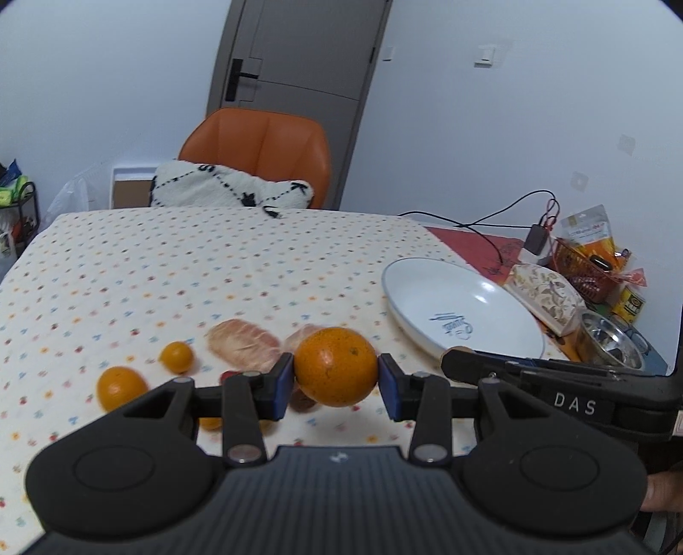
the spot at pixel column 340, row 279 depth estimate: 390 mm
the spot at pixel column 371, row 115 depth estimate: 1595 mm
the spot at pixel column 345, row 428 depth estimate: 212 mm
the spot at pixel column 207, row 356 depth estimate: 238 mm
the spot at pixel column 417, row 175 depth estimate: 1326 mm
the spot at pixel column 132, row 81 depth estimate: 1059 mm
